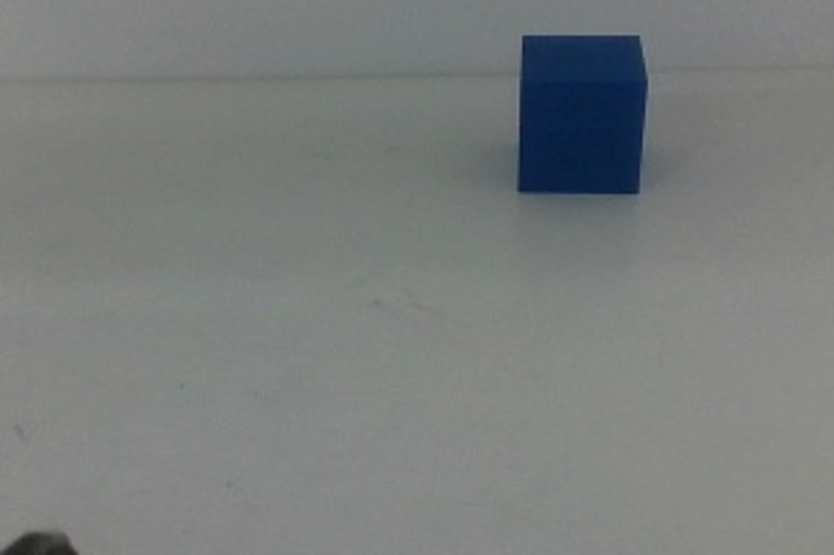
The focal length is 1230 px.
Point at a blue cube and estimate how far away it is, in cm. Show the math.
Pixel: (581, 113)
Endpoints: (583, 36), (583, 192)
Size in the image = 192 - 36 = 156 px
Physical size ≈ 6.8 cm
Depth = focal length × physical size / size in the image = 1230 × 6.8 / 156 = 53.6 cm
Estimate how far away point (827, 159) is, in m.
0.539
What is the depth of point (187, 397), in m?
0.401
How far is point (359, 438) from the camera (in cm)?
37.9
